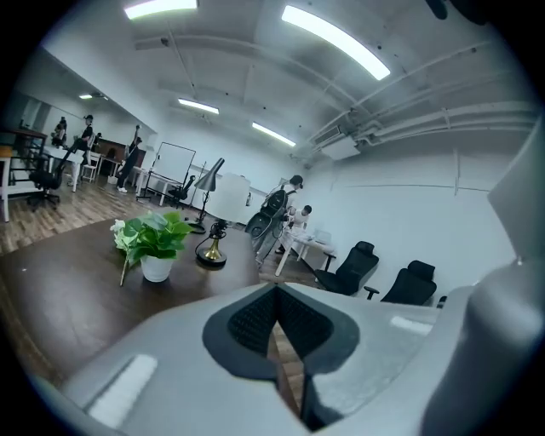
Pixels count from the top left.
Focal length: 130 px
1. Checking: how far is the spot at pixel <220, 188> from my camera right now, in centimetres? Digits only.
43.5
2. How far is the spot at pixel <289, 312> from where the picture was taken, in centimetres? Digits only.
8.5
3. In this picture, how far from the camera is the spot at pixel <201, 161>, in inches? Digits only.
141.9
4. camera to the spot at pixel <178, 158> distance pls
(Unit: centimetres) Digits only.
257.0
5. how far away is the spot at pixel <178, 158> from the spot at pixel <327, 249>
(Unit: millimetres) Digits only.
3883
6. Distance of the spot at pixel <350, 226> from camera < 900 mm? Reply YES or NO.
NO
